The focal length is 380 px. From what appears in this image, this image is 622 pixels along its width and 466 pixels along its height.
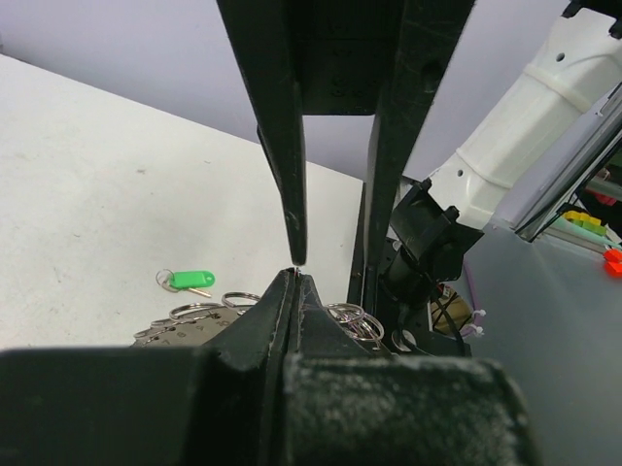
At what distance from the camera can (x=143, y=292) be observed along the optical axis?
15.38 inches

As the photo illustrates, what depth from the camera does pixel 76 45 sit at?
67.4 cm

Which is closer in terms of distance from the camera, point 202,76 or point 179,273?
point 179,273

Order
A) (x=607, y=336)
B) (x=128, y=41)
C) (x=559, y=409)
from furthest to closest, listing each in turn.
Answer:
(x=128, y=41)
(x=607, y=336)
(x=559, y=409)

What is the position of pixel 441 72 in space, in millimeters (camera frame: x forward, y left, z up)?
(123, -43, 54)

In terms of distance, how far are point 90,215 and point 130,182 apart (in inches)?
3.20

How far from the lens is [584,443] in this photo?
40.8cm

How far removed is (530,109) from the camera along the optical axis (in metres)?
0.325

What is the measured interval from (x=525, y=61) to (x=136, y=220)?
1.963 ft

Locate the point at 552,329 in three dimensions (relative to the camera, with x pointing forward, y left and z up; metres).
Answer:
(0.534, -0.344, -0.130)

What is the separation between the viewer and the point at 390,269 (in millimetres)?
474

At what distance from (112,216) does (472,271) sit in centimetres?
50.8

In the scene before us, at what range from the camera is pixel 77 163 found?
505 mm

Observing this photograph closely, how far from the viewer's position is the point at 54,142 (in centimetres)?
52.6

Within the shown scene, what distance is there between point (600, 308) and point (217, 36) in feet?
2.499

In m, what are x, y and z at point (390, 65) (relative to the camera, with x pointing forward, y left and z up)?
(0.129, -0.028, 0.059)

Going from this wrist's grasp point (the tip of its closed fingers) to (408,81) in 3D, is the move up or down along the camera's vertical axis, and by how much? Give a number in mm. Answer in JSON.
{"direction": "up", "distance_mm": 68}

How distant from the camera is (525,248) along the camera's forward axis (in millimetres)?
679

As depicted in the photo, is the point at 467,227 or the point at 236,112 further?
the point at 236,112

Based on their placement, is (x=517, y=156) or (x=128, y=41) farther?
(x=128, y=41)

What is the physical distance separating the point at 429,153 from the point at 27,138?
623 millimetres

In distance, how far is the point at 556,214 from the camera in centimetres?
66.9

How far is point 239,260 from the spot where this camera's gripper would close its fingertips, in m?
0.322

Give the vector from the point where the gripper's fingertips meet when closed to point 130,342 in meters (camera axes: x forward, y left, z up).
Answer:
(0.199, 0.159, -0.079)

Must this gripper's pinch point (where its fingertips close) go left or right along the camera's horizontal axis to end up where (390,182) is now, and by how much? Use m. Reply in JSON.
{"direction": "right", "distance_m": 0.036}

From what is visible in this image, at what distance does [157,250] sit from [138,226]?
4.6 cm

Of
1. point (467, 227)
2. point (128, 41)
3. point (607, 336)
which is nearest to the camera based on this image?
point (467, 227)
